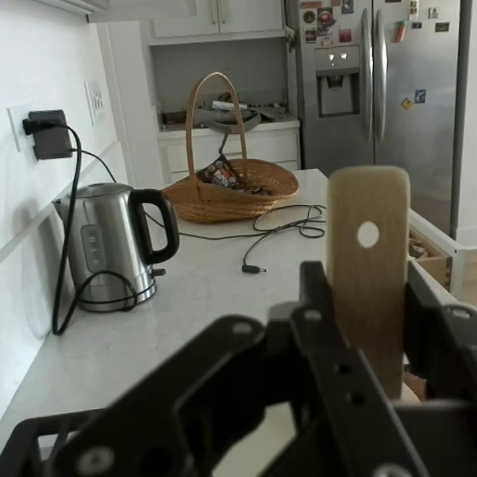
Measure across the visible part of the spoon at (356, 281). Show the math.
Actual size ≈ 2.3 cm
Opposite edges: (326, 280), (405, 283)
Apparent size = sqrt((405 - 326)^2 + (283 - 280)^2) = 79 px
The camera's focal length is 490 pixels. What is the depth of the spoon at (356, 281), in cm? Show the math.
Depth = focal length * actual size / apparent size = 490 * 2.3 / 79 = 14.3 cm
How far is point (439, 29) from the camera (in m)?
2.607
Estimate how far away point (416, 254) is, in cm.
123.5
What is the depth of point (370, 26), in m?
2.519
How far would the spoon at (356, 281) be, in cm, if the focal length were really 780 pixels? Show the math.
Depth = focal length * actual size / apparent size = 780 * 2.3 / 79 = 22.7 cm
